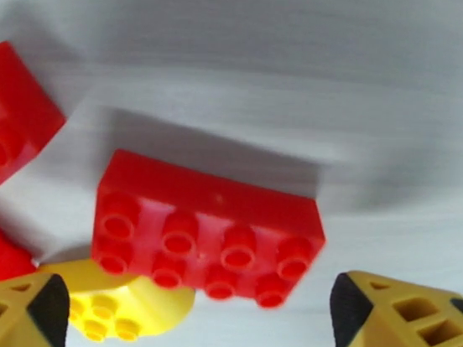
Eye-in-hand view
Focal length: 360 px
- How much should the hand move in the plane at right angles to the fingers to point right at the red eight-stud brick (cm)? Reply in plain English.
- The end effector points straight at the red eight-stud brick after shifting 0.1 cm left and 1.9 cm up.
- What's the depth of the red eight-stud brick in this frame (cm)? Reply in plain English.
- From where the picture was taken, the red eight-stud brick is about 9.0 cm away.
